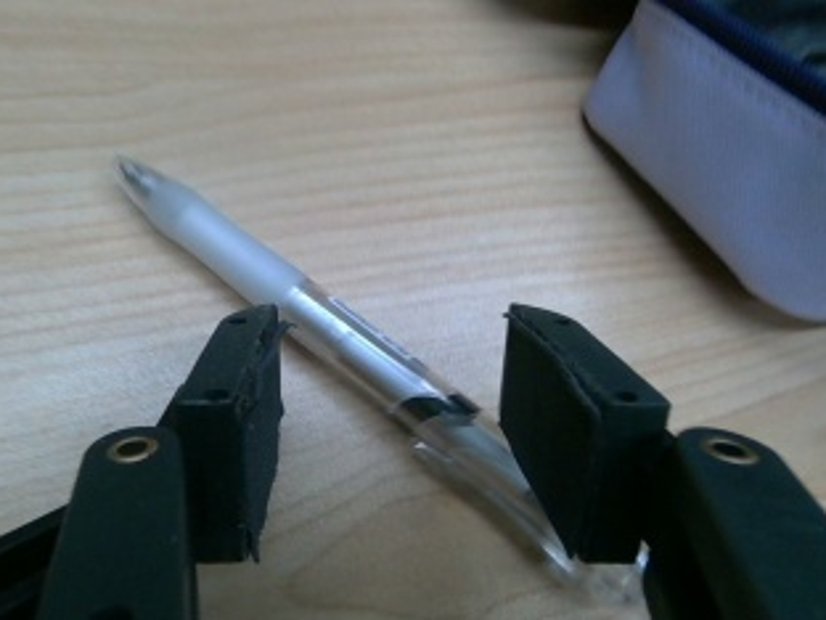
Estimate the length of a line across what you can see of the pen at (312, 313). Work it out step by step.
Physical size ≈ 13.0 cm
Edge pixels: (137, 162), (623, 583)
Size in the image = √((623 − 137)² + (583 − 162)²) = 643 px
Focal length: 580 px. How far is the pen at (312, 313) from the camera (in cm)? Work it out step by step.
Depth = focal length × physical size ÷ size in the image = 580 × 13.0 ÷ 643 = 11.7 cm
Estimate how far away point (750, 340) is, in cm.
14.4
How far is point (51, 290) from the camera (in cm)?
12.0
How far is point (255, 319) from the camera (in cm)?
9.1
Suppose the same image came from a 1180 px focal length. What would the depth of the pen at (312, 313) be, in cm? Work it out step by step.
Depth = focal length × physical size ÷ size in the image = 1180 × 13.0 ÷ 643 = 23.9 cm
